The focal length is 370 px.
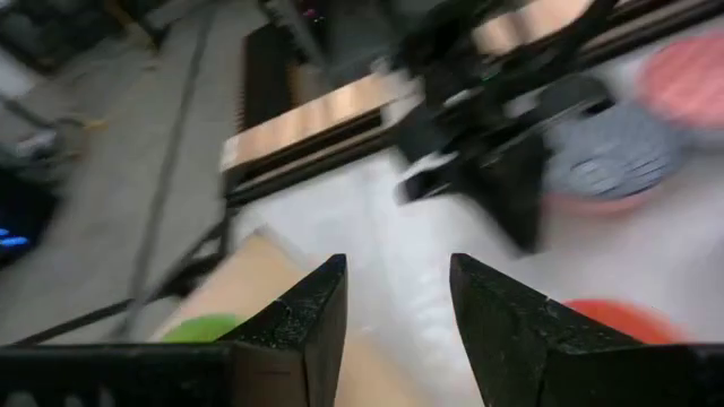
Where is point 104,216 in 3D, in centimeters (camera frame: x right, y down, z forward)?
(-178.6, 6.9, 248.6)

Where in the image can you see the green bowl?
(204,328)

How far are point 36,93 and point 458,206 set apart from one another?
4.899 m

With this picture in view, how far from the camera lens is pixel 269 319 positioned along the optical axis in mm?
66

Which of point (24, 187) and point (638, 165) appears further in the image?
point (24, 187)

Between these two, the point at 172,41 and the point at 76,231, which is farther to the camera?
the point at 172,41

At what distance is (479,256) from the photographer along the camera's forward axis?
38.8 cm

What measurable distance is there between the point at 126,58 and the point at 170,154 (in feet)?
9.184

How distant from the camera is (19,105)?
3.303 m

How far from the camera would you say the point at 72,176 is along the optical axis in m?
3.088

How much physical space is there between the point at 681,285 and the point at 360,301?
0.967 feet

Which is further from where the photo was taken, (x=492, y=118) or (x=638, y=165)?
(x=638, y=165)

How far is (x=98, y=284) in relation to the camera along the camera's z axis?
205.6cm

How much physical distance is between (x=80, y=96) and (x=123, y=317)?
3.707 metres

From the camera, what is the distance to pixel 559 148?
1.327 ft

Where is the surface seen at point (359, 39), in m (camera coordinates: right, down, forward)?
(-0.041, -1.153, 2.512)

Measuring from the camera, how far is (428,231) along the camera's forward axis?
1.414 ft

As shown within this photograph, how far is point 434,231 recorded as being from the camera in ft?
1.400
